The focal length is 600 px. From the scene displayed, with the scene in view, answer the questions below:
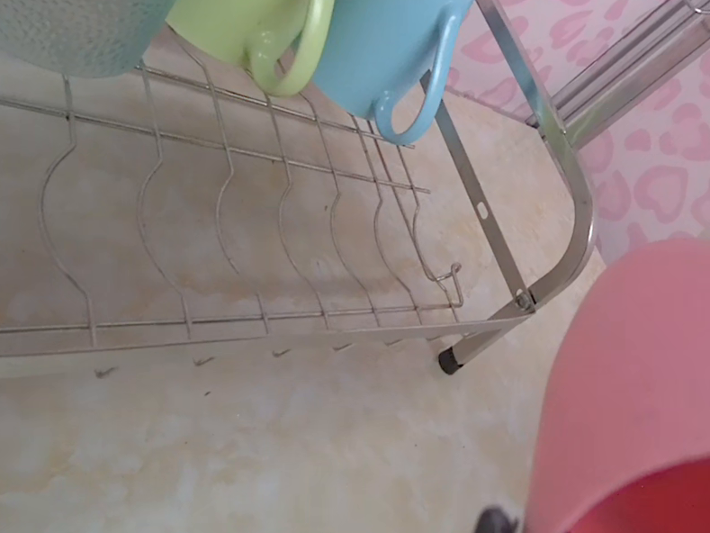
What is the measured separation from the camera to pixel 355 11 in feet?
1.170

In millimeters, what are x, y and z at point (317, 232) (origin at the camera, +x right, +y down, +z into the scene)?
(-20, -22, 409)

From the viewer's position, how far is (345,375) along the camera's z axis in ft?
1.201

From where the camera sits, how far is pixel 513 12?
0.628 m

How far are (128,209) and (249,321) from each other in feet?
0.255

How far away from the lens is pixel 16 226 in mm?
297

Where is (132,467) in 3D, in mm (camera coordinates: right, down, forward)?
(-81, 72, 278)

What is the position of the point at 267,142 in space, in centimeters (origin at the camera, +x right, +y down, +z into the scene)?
(-5.3, -7.8, 42.3)

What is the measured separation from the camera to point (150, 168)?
1.159 feet

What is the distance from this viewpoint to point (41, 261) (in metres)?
0.297

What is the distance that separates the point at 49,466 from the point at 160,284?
0.087 m

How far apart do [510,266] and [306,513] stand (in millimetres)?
172

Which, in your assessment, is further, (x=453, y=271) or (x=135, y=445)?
(x=453, y=271)

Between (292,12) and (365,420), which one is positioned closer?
(292,12)

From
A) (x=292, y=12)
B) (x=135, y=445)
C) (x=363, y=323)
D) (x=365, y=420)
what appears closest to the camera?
(x=135, y=445)

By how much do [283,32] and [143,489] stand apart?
0.659 feet

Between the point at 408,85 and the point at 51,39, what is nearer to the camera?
the point at 51,39

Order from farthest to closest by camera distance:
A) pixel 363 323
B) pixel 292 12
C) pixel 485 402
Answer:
pixel 485 402 > pixel 363 323 > pixel 292 12

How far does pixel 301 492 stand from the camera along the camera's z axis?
0.316 m

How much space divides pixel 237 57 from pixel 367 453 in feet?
0.690

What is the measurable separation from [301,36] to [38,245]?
0.459 ft

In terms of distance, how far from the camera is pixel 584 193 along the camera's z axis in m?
0.345

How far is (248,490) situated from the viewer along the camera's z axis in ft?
0.988
